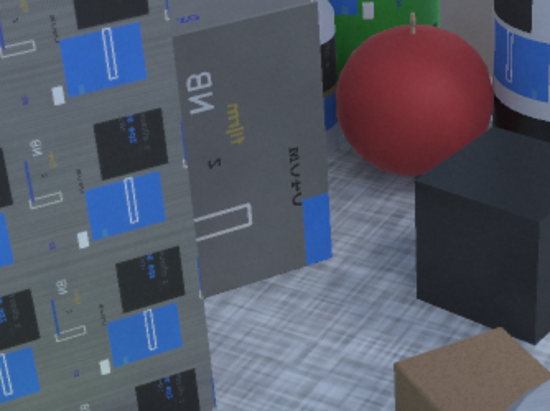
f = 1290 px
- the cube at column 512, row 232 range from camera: 51.0 centimeters
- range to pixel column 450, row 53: 62.3 centimeters
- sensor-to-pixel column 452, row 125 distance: 61.9 centimeters
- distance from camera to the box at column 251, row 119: 54.5 centimeters
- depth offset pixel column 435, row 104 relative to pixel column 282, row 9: 8.5 centimeters
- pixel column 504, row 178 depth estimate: 53.0 centimeters
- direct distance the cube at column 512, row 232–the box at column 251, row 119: 11.9 centimeters
